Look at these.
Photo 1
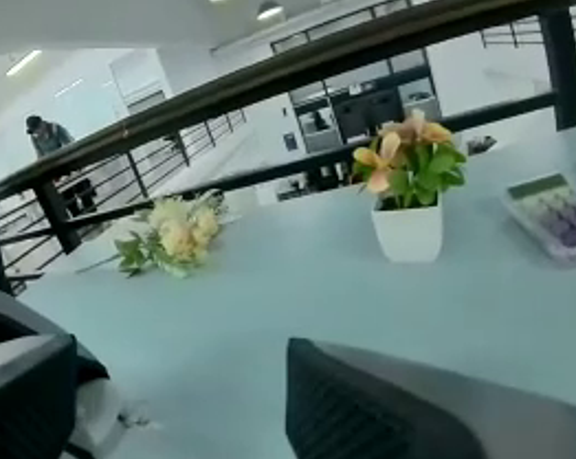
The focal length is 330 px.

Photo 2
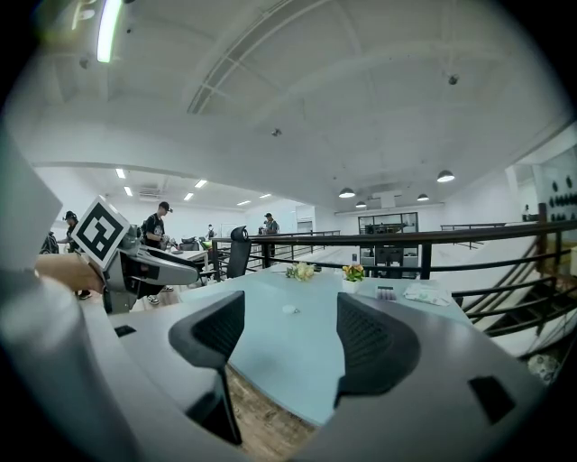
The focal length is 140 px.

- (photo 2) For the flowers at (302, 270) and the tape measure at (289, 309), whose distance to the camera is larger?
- the flowers
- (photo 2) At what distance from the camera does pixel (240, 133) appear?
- around 2.622 m
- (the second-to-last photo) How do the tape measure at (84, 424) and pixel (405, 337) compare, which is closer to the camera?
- the tape measure at (84, 424)
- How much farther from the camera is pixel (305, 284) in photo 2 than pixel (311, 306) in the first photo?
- 0.395 m
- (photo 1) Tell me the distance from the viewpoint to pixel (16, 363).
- around 0.054 m
